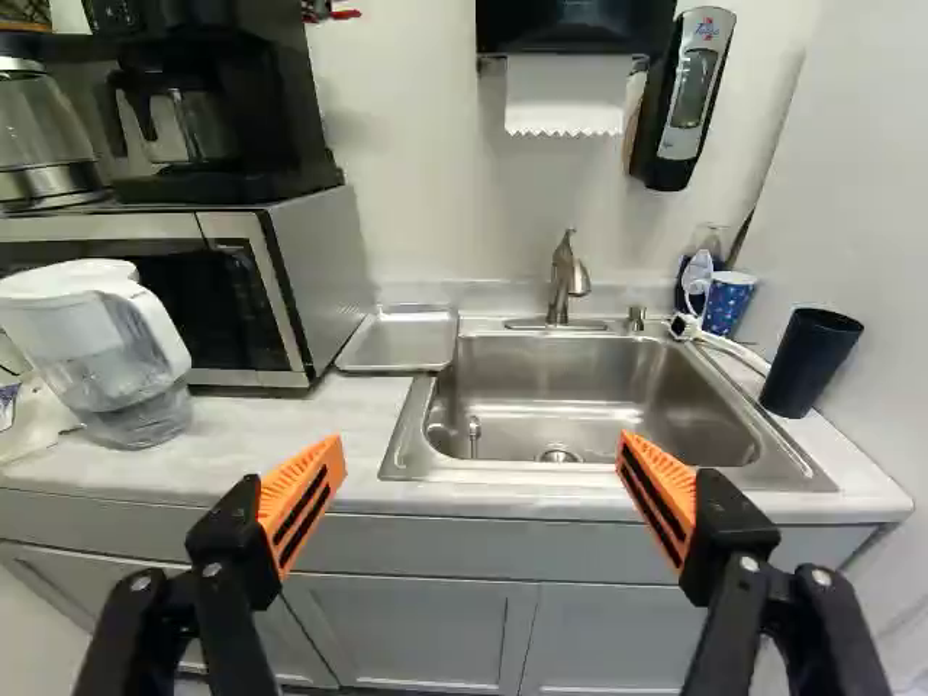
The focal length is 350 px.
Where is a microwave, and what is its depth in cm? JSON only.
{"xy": [261, 305], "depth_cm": 53.8}
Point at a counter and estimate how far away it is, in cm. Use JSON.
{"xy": [247, 464], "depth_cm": 50.8}
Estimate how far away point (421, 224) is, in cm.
86.5
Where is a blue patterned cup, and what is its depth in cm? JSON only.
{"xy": [730, 305], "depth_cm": 75.9}
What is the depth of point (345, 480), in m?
0.483
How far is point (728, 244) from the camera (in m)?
0.809
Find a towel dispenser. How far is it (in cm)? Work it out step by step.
Location: (573, 32)
Edges: (477, 27), (667, 27)
Span in the image = 667 - 477 = 190 px
True span: about 28.6 cm
Distance = focal length * true span / span in the image = 350 * 28.6 / 190 = 52.7 cm
